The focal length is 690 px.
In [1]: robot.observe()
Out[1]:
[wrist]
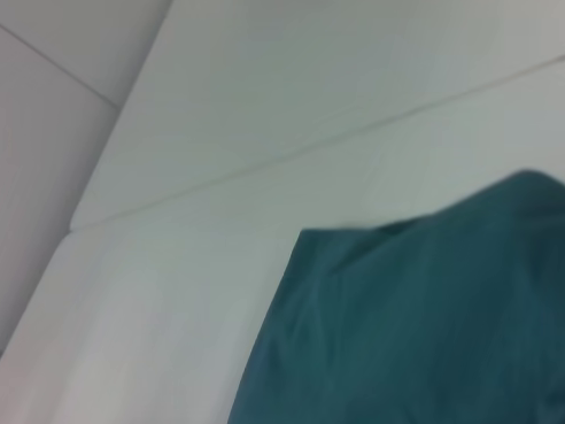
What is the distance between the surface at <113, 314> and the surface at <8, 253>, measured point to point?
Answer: 32.0 cm
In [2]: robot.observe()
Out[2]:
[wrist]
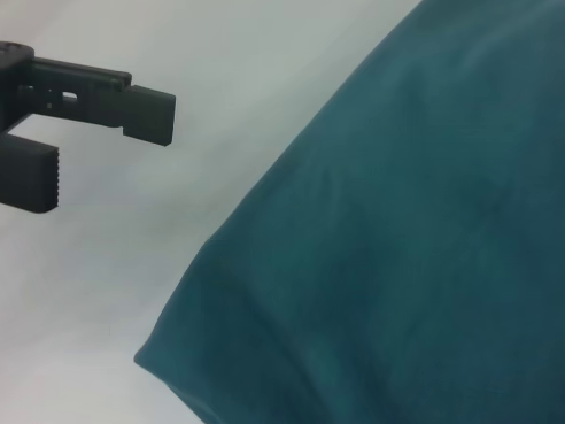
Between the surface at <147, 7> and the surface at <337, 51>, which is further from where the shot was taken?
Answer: the surface at <147, 7>
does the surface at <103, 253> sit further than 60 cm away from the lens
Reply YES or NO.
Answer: NO
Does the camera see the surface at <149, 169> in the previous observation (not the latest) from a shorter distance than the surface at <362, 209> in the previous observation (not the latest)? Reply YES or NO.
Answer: NO
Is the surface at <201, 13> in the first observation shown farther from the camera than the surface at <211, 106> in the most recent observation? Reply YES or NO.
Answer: YES
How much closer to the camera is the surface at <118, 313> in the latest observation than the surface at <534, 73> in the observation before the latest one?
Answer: 9.6 cm
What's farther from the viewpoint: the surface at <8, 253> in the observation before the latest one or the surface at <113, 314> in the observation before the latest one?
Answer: the surface at <8, 253> in the observation before the latest one
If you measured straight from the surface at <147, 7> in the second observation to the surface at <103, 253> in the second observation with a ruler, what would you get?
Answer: 22.3 cm
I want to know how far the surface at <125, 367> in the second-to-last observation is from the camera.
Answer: 60.5 cm
